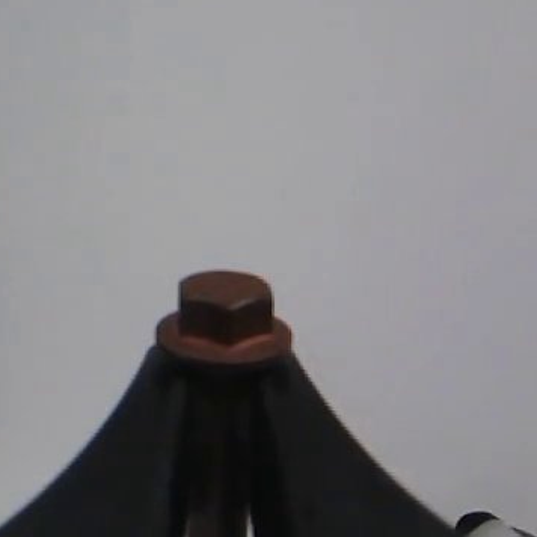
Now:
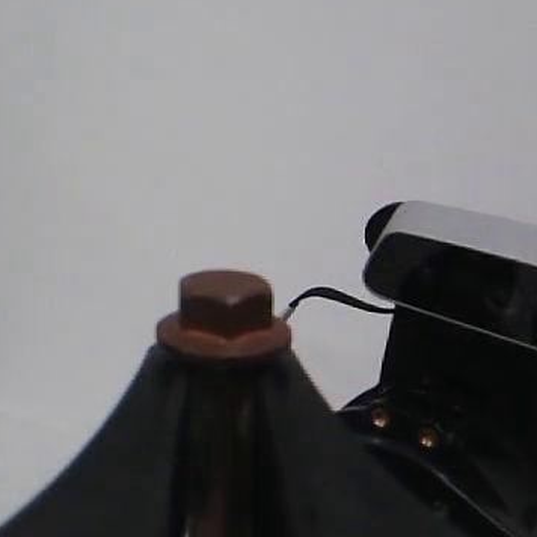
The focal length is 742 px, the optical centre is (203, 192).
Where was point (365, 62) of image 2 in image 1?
[415, 262]
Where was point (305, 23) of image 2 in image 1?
[369, 213]
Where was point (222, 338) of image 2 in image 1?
moved
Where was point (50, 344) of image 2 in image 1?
[49, 442]
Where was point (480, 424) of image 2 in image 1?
moved
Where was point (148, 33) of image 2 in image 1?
[226, 183]
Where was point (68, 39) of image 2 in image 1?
[154, 169]
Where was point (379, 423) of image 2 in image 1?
moved
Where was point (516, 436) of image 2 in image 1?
moved
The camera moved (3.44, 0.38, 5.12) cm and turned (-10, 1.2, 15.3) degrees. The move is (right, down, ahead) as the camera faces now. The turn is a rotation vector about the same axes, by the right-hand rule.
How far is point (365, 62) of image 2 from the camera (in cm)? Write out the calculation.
In image 1: (415, 262)
Lens distortion: small
Without the rotation = (415, 262) rotated by (10, -1.2, -15.3) degrees = (393, 77)
Disparity in x = 393 - 365 = 28 px
Pixels from centre = 393 - 203 = 190 px
Depth = (focal length × move right - pixels from centre × move ahead) / disparity = (742 × 3.44 - 190 × 5.12) / 28 = (2552.48 - 972.8) / 28 = 1579.68 / 28 = 56.4 cm
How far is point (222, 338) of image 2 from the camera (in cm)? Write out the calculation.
In image 1: it moved, so can't triangulate
Estimated depth ≈ 10.4 cm
